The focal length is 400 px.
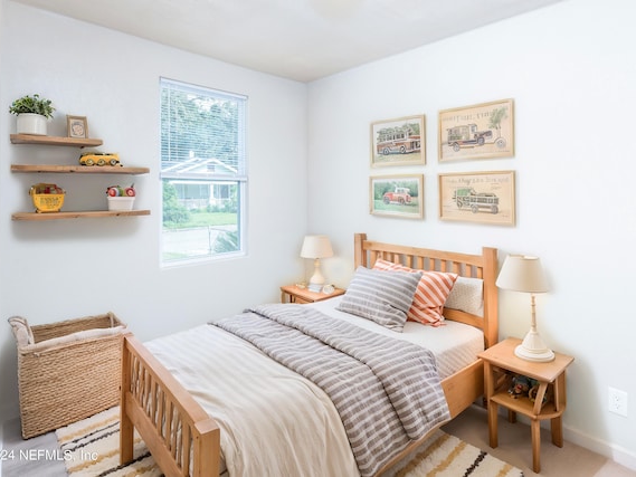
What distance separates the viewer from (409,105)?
124 inches

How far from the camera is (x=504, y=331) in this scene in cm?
266

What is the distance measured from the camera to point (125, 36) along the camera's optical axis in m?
2.94

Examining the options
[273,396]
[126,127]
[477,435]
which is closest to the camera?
[273,396]

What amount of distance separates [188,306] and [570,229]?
2867mm

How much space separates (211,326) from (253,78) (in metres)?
2.31

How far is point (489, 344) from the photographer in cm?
263

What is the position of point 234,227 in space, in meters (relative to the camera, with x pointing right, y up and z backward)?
(-0.78, 0.10, -3.78)

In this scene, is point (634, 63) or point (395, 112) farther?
point (395, 112)

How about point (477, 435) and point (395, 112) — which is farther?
point (395, 112)

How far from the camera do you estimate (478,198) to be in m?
2.73

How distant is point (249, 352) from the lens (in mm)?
2179

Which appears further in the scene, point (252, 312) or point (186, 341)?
point (252, 312)

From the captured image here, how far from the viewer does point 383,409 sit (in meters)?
1.88

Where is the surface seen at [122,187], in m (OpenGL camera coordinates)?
(-1.43, 0.38, -2.98)

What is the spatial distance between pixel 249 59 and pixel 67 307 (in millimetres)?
2376

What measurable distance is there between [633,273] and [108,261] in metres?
3.34

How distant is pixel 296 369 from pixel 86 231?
1.90m

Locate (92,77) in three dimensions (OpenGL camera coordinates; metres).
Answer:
(-1.56, 1.11, -2.82)

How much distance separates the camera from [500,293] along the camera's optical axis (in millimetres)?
2672

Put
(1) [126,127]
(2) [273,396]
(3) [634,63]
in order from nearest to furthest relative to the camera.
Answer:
(2) [273,396] → (3) [634,63] → (1) [126,127]

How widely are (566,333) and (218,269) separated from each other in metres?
2.69

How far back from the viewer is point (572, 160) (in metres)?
2.30
